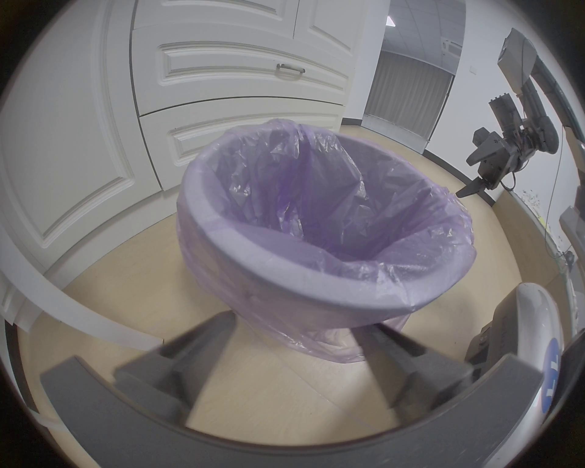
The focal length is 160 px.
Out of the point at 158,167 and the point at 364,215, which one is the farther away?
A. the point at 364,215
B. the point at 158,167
B
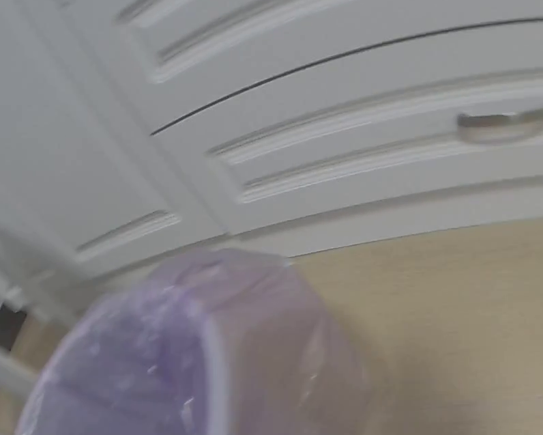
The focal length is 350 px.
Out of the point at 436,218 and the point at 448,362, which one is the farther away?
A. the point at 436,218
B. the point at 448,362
A
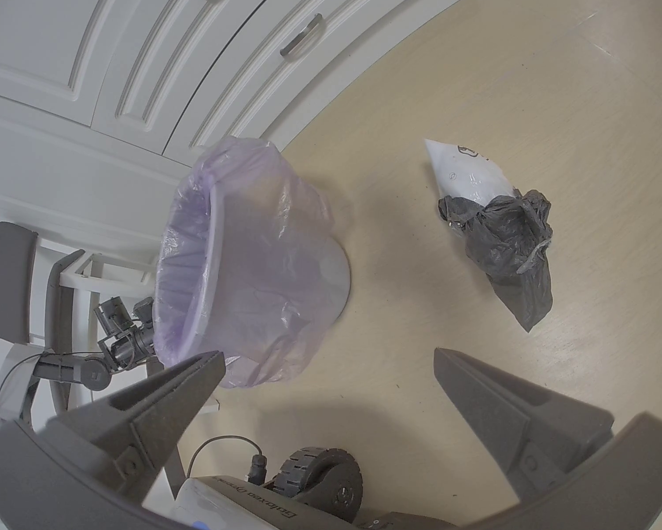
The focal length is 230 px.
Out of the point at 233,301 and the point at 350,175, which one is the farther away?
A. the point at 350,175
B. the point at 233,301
A
